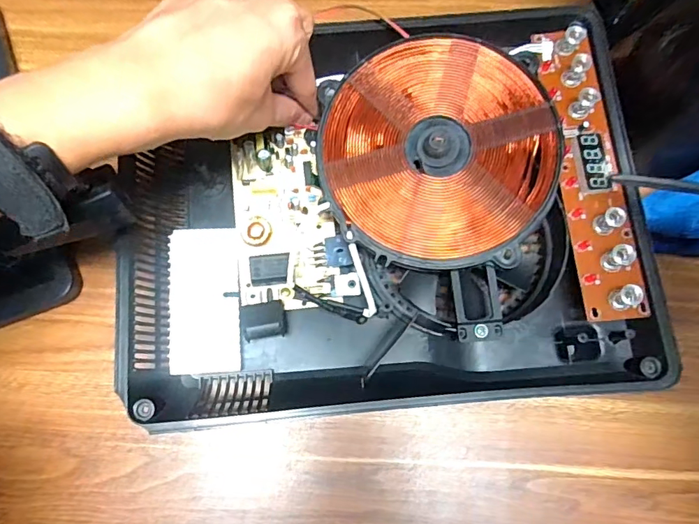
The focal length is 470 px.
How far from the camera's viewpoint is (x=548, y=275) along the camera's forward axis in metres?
0.33

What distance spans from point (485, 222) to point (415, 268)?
0.05 meters

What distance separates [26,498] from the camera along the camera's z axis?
0.31 meters

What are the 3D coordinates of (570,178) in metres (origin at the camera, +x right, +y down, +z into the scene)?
(0.149, -0.056, 0.328)

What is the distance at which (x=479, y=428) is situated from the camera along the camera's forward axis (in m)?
0.33

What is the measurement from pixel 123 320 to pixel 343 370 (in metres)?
0.15

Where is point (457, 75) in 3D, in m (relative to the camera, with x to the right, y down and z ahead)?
(0.072, -0.125, 0.331)

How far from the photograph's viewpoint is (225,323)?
319 mm

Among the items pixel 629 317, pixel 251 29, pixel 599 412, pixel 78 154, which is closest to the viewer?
pixel 78 154

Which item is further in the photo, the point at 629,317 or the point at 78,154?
the point at 629,317

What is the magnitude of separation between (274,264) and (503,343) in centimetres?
16.3

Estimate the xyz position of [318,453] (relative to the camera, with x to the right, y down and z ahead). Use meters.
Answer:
(-0.022, 0.133, 0.319)

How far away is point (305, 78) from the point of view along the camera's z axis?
306 mm

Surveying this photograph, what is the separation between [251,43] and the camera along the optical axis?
25.4 centimetres

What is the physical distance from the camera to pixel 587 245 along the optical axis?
12.39 inches

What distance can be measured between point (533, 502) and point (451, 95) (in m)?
0.28

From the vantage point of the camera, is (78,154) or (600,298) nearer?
(78,154)

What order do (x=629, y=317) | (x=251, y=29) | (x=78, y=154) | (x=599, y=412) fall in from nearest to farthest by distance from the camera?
(x=78, y=154) < (x=251, y=29) < (x=629, y=317) < (x=599, y=412)

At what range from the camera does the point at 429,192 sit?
1.040 ft

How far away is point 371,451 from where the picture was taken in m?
0.32

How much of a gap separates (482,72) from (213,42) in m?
0.18

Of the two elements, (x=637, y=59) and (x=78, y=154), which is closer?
(x=78, y=154)

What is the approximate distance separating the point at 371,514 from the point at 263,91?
10.91 inches
